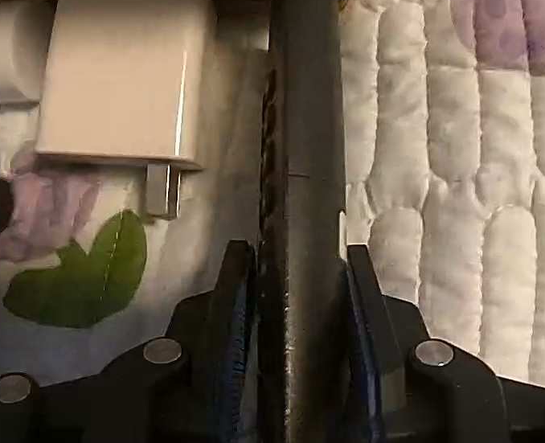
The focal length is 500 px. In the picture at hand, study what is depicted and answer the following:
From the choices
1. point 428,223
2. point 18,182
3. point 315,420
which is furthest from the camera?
point 18,182

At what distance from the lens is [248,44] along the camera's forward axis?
138 mm

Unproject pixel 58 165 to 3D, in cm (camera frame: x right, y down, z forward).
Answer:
(-6.6, -1.5, 14.2)

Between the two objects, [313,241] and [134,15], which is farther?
[134,15]

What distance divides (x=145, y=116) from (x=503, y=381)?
0.341 ft

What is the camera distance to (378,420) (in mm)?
70

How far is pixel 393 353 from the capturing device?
0.08m

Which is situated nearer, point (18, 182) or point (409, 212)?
point (409, 212)

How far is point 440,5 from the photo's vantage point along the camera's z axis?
0.13 m

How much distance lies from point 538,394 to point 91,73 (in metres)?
0.13

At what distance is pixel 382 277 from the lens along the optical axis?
11.7cm

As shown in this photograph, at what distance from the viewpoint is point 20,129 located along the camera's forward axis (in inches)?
5.78

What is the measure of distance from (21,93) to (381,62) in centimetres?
11.2

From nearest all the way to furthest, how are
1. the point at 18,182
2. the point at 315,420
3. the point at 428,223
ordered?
1. the point at 315,420
2. the point at 428,223
3. the point at 18,182

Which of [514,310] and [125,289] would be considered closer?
[514,310]

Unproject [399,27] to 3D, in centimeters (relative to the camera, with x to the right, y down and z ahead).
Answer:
(3.6, -5.4, 12.9)

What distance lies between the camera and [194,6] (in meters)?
0.13

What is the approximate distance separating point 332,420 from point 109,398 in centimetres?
4.2

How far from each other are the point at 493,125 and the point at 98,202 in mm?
111

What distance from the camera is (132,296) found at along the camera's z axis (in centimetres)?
13.2

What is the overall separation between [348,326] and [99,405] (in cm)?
4.9

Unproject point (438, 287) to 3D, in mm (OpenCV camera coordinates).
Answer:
(39, 17, 113)

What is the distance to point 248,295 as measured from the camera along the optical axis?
102mm
